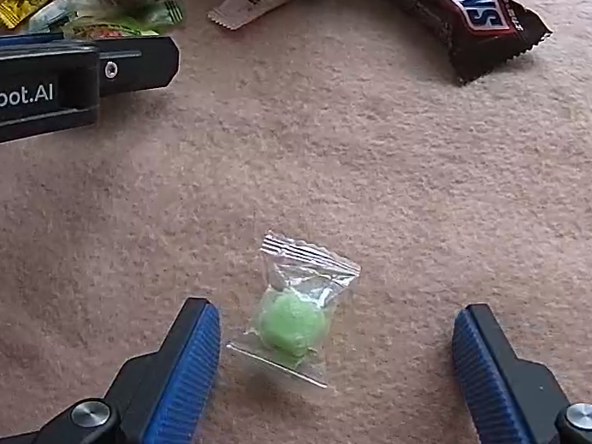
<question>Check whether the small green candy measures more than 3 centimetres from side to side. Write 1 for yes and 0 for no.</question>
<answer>0</answer>
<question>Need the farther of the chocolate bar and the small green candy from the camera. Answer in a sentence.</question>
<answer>Ranking the chocolate bar and the small green candy by depth, the farther comes out as the chocolate bar.</answer>
